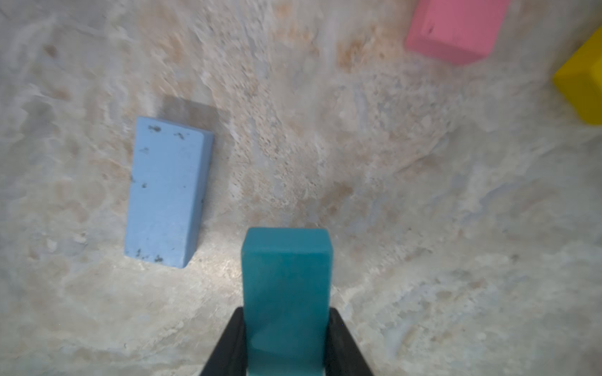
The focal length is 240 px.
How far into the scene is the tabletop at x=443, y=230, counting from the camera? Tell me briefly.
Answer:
The depth of the tabletop at x=443, y=230 is 4.9 in.
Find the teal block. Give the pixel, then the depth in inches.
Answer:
x=287, y=267, 3.0 in
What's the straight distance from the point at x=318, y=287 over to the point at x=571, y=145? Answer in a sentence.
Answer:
In the real scene, the point at x=318, y=287 and the point at x=571, y=145 are separated by 5.3 in, point to point.
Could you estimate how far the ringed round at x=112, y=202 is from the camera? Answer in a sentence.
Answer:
I can't tell, because I don't see any ringed round.
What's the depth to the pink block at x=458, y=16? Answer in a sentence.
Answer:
Relative to the camera, the pink block at x=458, y=16 sits at a depth of 3.6 in.
